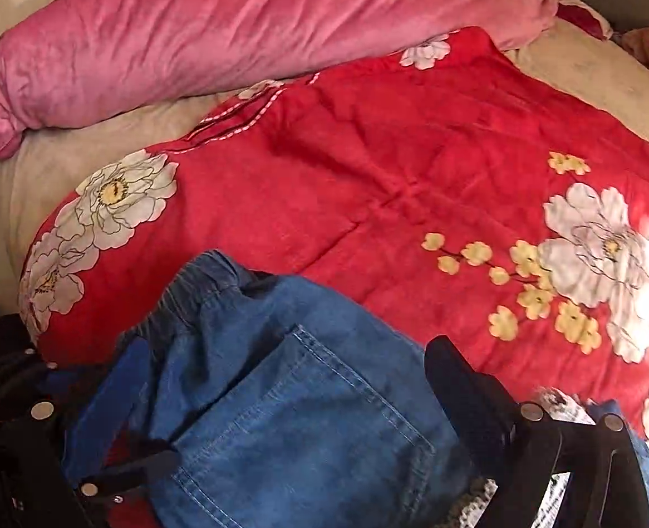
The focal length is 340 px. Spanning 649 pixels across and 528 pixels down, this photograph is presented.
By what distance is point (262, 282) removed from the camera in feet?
0.537

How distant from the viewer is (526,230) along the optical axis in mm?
235

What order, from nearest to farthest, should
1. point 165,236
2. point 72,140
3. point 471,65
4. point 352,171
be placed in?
1. point 165,236
2. point 352,171
3. point 72,140
4. point 471,65

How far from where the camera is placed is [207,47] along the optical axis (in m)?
0.315

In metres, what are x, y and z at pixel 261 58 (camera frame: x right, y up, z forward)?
(-0.072, 0.249, 0.357)

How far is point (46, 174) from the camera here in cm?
29.8

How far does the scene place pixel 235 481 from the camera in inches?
5.37

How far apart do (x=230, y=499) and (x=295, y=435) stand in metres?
0.047

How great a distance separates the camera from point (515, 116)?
1.043 feet

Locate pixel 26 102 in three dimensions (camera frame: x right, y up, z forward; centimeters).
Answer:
(-35.5, 19.3, 25.8)

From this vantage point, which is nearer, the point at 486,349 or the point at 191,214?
the point at 486,349

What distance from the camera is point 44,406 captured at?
2.38 inches

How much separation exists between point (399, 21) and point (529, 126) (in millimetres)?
229

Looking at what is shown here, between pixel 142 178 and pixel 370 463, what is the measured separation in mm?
290

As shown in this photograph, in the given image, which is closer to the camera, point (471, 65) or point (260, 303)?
point (260, 303)

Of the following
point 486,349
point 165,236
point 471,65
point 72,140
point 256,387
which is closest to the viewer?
point 256,387

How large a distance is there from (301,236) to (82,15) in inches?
13.66

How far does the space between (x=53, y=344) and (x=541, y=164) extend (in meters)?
0.427

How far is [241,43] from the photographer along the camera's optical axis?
32.8 cm

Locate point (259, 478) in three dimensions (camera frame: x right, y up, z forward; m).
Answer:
(-0.028, -0.104, 0.140)

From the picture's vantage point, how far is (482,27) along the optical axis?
0.447m

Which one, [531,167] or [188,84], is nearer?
[531,167]

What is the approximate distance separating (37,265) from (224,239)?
6.98 inches
